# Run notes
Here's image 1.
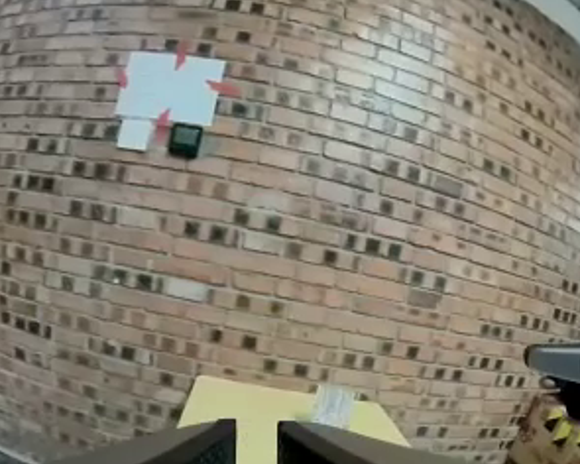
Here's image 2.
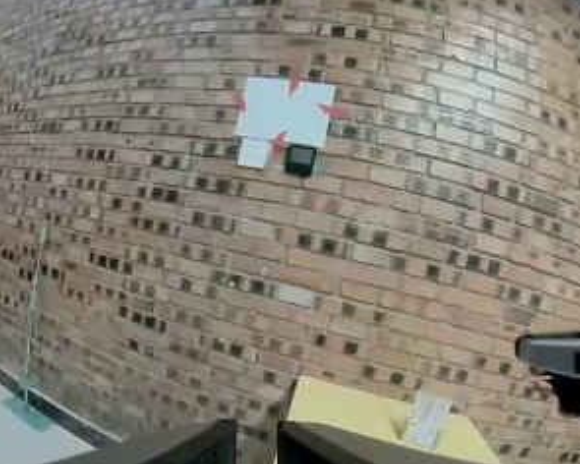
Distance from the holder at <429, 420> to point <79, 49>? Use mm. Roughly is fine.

Estimated: 1936 millimetres.

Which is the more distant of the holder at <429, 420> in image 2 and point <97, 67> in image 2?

It's point <97, 67> in image 2.

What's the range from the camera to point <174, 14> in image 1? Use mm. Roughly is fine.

811 millimetres, roughly.

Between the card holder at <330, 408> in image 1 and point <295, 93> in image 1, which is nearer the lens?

The card holder at <330, 408> in image 1, it seems.

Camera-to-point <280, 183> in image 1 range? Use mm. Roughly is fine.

Roughly 848 millimetres from the viewpoint.

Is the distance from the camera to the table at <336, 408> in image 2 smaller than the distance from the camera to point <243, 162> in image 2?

Yes.

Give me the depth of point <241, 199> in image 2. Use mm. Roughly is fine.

It's roughly 967 millimetres from the lens.

